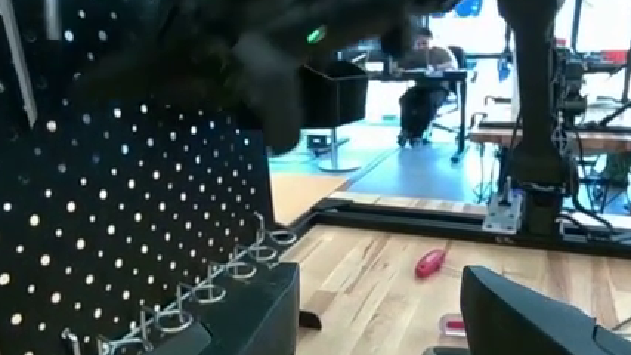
<question>Check whether the distance from the camera to the surface at (x=510, y=8) is below 1 metre.</question>
<answer>yes</answer>
<question>Okay, how far behind the surface at (x=266, y=136) does the surface at (x=229, y=123) sit? Give it in metres. Leave out the unit.</question>
<answer>0.202</answer>
<question>Depth of the surface at (x=65, y=139) from the viewer? Give it in metres. Leave out the unit.</question>
<answer>0.304</answer>
<question>Find the depth of the surface at (x=612, y=86). Give it in metres. Leave out the unit.</question>
<answer>3.229</answer>
<question>Let me know the depth of the surface at (x=454, y=126). Give it in metres. Leave out the unit.</question>
<answer>4.712</answer>
<question>Taking depth into account, what's the distance between the surface at (x=266, y=136) and the surface at (x=454, y=126)? Give it in metres. Leave out the unit.</question>
<answer>4.707</answer>
<question>Let me know the depth of the surface at (x=532, y=157). Give it in metres. Leave out the unit.</question>
<answer>0.656</answer>
